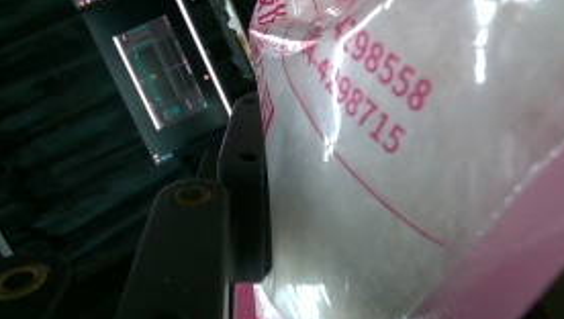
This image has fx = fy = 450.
camera depth of the surface at (35,180): 2.396m
the surface at (464,207) vs the surface at (297,236) nearer: The surface at (464,207)
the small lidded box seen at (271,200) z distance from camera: Not visible
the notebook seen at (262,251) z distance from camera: No notebook in view
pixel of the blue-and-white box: Not visible
